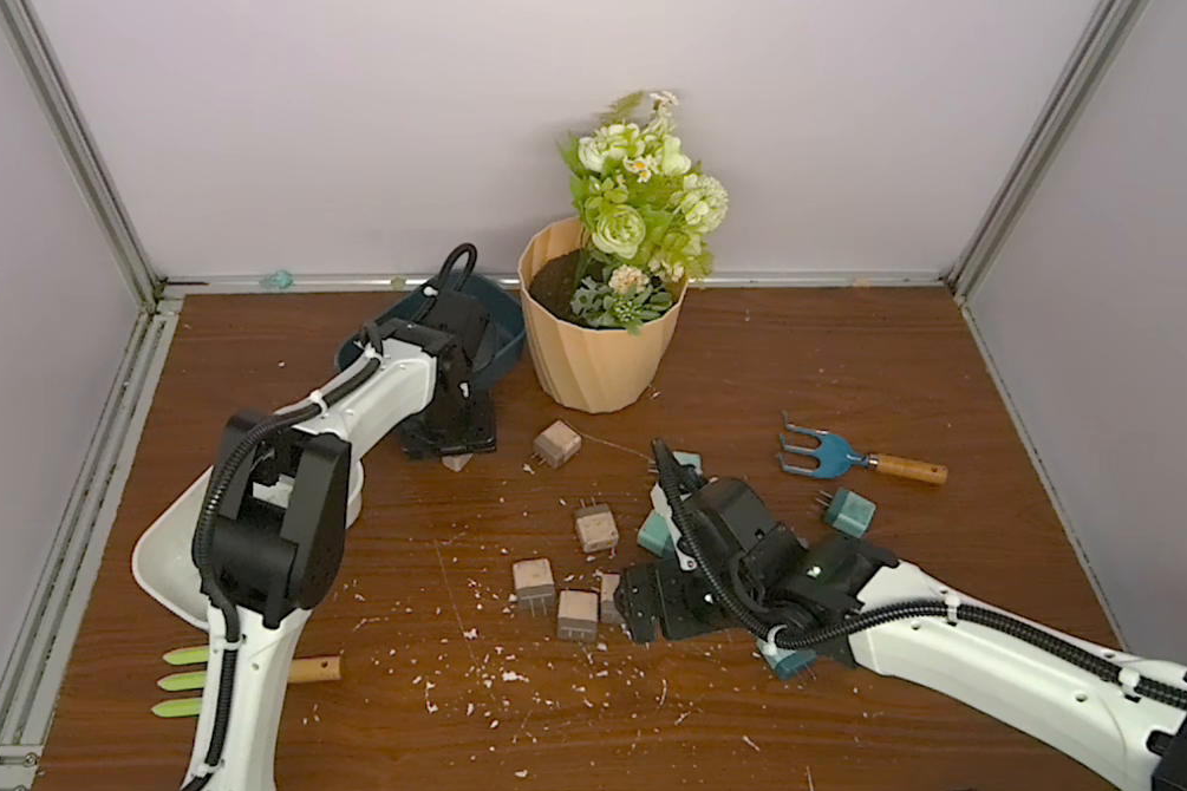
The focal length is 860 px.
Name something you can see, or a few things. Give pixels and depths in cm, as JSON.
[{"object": "peach ribbed flower pot", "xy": [589, 367], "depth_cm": 99.1}, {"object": "dark teal storage box", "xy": [499, 305], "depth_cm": 113.8}, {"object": "blue garden rake wooden handle", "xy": [836, 456], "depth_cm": 104.7}, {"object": "green garden fork wooden handle", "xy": [304, 671], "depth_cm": 86.5}, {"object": "artificial green flower plant", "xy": [650, 214], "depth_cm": 91.9}]
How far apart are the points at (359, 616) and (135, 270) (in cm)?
62.6
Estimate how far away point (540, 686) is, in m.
0.87
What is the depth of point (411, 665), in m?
0.89
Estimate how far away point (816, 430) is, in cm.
107.0
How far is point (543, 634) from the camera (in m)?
0.90
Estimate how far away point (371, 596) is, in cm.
93.5
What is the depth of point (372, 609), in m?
0.94
